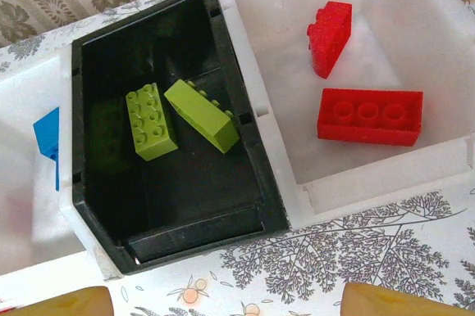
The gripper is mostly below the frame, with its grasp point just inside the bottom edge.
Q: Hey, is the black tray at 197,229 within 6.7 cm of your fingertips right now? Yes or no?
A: No
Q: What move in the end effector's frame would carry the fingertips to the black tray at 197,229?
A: 1.7 cm left, 4.5 cm down and 10.4 cm forward
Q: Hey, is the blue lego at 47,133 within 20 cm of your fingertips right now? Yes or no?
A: No
